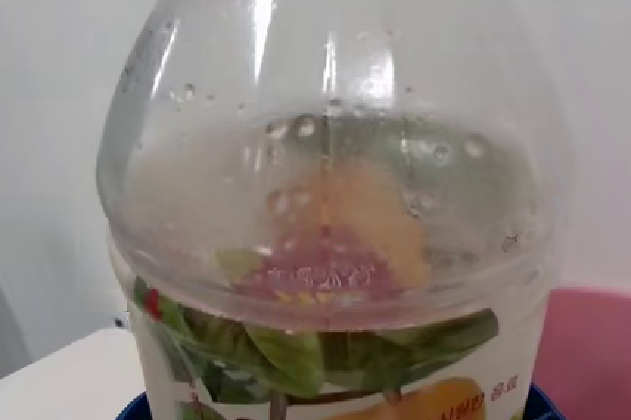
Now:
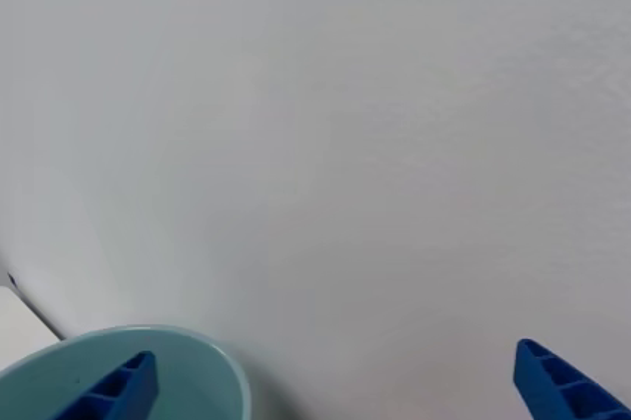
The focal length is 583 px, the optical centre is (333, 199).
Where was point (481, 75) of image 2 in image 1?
[581, 31]
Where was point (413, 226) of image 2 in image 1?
[544, 127]
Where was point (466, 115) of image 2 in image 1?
[574, 53]
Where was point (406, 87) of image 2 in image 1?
[536, 47]
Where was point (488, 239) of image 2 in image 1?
[592, 119]
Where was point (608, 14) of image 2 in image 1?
out of view
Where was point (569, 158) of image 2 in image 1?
out of view
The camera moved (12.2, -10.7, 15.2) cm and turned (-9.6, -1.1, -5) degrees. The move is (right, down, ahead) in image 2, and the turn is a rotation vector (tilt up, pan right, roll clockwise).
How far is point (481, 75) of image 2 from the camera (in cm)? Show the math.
Same point in image 1: (581, 31)
Lens distortion: small
Corrected for the turn = (581, 31) rotated by (9.6, 1.1, 5) degrees = (630, -58)
Shift in x = 630 − 481 = 149 px
Pixels from centre = 630 − 333 = 297 px
Depth = (focal length × move right − pixels from centre × move ahead) ÷ shift = (583 × 12.2 − 297 × 15.2) ÷ 149 = (7112.6 − 4514.4) ÷ 149 = 2598.2 ÷ 149 = 17.4 cm
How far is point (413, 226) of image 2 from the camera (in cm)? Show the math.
Same point in image 1: (544, 127)
Lens distortion: small
Corrected for the turn = (544, 127) rotated by (9.6, 1.1, 5) degrees = (574, 44)
Shift in y = 44 − 226 = -182 px
Pixels from centre = 44 − 199 = -155 px
Depth = (focal length × move down − pixels from centre × move ahead) ÷ shift = (583 × (-10.7) − (-155) × 15.2) ÷ (-182) = (-6238.1 − (-2356)) ÷ (-182) = -3882.1 ÷ (-182) = 21.3 cm
